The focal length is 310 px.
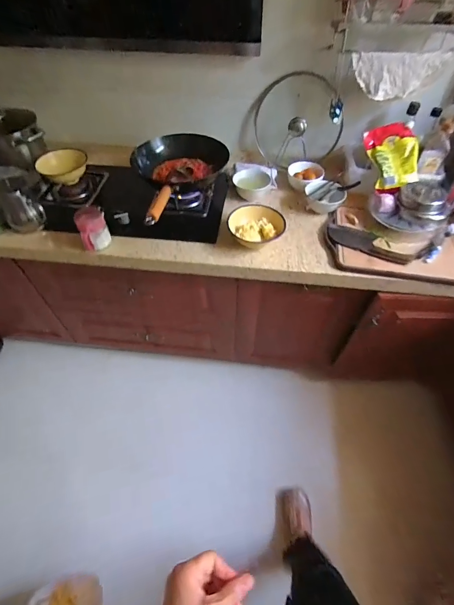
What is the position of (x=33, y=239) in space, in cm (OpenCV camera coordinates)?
(-59.5, -19.6, 96.2)

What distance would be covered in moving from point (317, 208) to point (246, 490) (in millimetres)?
1455

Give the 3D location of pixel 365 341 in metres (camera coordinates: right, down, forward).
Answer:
(0.555, 0.156, 1.253)

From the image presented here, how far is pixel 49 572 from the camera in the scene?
1465 millimetres

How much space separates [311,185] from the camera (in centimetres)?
102.8

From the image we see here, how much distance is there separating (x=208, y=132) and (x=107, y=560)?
2.012 metres

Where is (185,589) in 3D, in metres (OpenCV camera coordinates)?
(-0.046, 0.321, 0.349)

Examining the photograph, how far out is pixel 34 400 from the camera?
1.632 m

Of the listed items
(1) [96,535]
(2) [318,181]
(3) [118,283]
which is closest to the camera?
(2) [318,181]

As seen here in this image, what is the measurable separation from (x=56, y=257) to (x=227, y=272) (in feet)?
1.770

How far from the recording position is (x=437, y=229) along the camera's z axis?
3.004 feet

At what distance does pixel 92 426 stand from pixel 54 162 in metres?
1.346

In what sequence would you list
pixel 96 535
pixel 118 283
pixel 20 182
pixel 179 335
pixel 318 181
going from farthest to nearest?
pixel 96 535 → pixel 179 335 → pixel 118 283 → pixel 318 181 → pixel 20 182

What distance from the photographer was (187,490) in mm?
1649

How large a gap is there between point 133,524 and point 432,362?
1590 mm

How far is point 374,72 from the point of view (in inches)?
34.44

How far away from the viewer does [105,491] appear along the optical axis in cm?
163.5

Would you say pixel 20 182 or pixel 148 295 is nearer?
pixel 20 182

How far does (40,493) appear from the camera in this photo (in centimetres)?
157.3

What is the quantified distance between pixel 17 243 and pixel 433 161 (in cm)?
131.9

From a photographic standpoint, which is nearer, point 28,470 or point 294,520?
point 294,520

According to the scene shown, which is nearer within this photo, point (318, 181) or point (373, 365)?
point (318, 181)

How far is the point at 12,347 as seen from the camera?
5.082 feet
